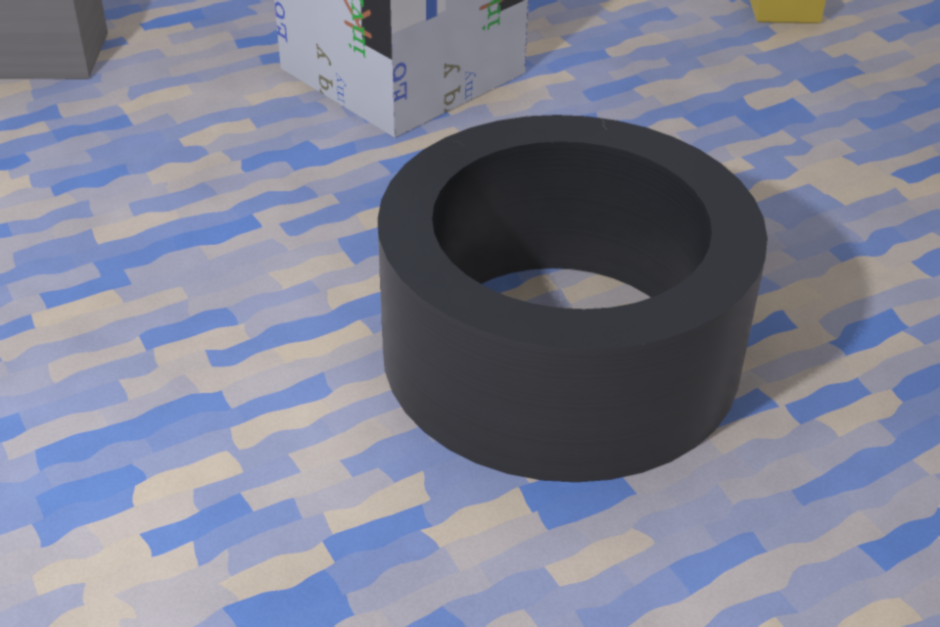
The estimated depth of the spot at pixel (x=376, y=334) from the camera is 38 centimetres.
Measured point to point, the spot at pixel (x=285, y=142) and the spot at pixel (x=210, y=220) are 5 centimetres apart.
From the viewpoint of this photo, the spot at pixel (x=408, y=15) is 44 centimetres away.
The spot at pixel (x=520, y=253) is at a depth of 40 centimetres.
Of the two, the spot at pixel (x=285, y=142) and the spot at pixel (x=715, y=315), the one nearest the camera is the spot at pixel (x=715, y=315).
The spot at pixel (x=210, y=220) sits 43 centimetres from the camera.
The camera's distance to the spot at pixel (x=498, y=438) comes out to 33 centimetres.
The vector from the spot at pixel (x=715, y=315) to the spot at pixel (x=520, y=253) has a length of 10 centimetres.
